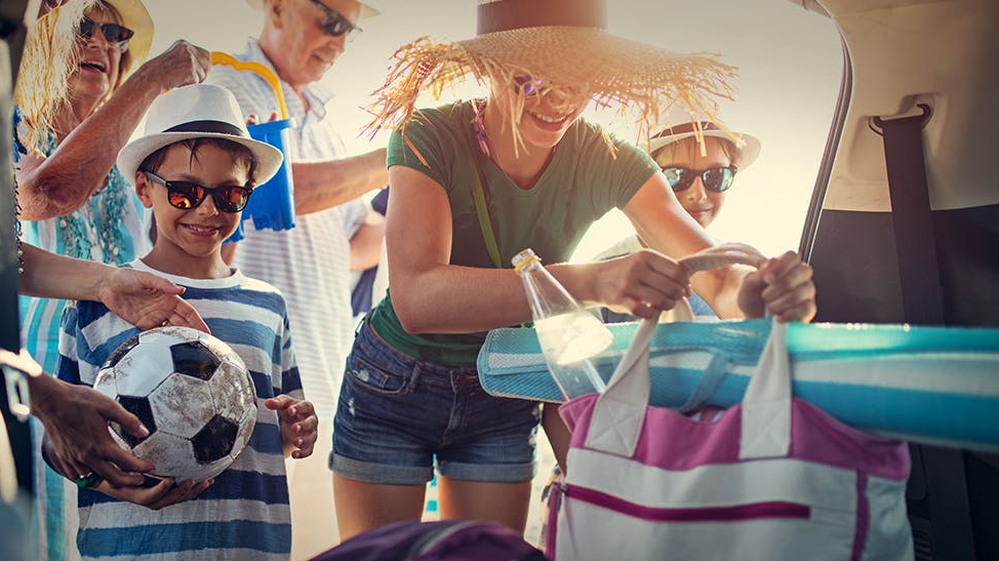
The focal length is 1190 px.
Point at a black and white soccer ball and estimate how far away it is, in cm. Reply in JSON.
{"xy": [182, 400], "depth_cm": 164.3}
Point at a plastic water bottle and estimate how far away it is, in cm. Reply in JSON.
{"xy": [563, 328], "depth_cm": 142.6}
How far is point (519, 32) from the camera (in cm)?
161.5
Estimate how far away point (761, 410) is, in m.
1.211
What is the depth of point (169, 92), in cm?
197.3
